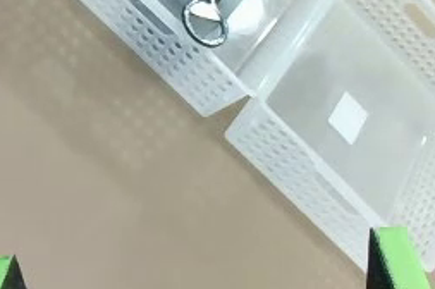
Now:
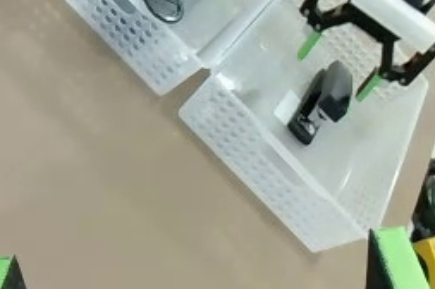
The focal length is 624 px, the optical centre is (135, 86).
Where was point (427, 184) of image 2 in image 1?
out of view
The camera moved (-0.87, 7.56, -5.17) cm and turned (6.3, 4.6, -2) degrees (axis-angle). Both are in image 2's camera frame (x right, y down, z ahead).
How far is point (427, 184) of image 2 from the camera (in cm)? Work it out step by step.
In image 1: out of view, so can't triangulate
Depth by eye: about 93.2 cm
